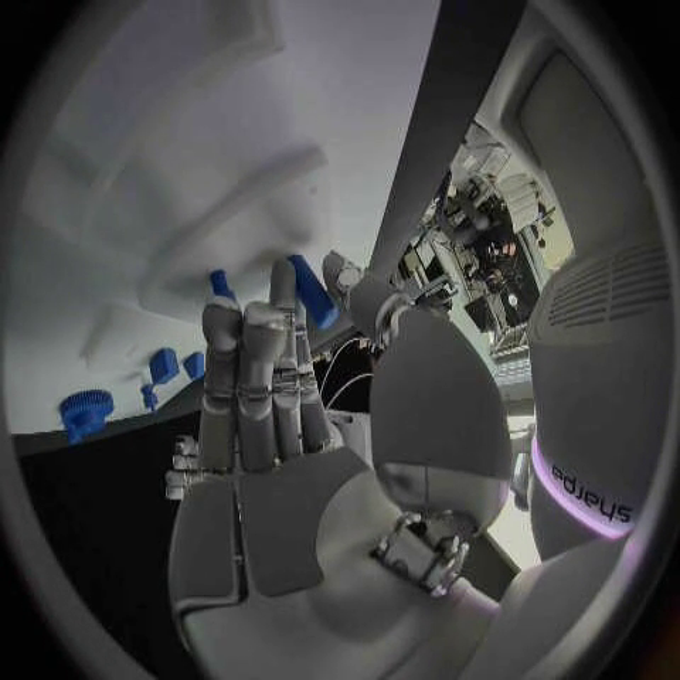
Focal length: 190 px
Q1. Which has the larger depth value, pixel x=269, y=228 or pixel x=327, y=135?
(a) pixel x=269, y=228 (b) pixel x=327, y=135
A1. (a)

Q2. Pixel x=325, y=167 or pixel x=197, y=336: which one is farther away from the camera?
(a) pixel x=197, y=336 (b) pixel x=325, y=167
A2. (a)

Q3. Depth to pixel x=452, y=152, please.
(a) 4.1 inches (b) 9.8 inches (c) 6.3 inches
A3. (a)

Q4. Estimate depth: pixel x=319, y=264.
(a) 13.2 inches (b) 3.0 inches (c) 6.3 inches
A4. (c)

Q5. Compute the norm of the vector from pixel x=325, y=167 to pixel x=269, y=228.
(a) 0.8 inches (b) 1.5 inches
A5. (b)

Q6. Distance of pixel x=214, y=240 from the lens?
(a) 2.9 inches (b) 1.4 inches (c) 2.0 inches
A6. (a)

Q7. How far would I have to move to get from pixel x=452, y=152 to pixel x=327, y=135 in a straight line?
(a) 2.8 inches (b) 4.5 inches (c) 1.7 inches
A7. (b)

